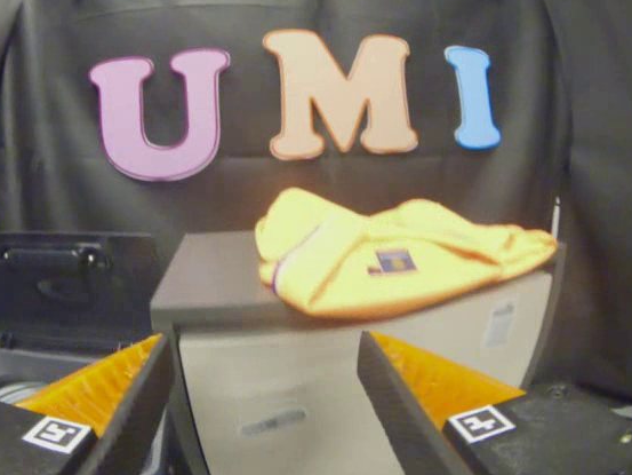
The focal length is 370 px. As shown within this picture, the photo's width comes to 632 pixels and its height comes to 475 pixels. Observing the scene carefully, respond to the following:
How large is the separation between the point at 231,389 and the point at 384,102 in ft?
2.333

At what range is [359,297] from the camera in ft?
0.775

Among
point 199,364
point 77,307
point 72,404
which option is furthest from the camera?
point 77,307

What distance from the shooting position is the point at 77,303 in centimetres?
48.1

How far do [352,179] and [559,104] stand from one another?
0.727 meters

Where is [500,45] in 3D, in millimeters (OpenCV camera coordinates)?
(529, -572, 808)

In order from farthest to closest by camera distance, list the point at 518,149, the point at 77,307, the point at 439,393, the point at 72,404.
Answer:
the point at 518,149, the point at 77,307, the point at 439,393, the point at 72,404

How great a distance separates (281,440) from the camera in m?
0.287

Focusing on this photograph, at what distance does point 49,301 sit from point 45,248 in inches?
3.91

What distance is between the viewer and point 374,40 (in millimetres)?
718

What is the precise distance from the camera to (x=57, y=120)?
0.645 metres

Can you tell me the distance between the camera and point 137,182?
719 millimetres

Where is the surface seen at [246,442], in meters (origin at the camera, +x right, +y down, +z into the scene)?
(-0.053, 0.208, 0.277)

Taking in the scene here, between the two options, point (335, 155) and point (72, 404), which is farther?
point (335, 155)

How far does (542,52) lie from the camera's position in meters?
0.831

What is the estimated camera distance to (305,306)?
0.226 metres

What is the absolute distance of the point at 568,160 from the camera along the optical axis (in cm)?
91.6

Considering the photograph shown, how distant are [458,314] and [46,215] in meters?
0.812

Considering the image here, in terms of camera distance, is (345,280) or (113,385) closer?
(113,385)

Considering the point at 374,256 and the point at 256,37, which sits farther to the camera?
the point at 256,37

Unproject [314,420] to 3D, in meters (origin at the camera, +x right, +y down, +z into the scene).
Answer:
(0.004, 0.184, 0.290)

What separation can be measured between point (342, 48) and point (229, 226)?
1.654ft

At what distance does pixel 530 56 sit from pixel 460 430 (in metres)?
1.147
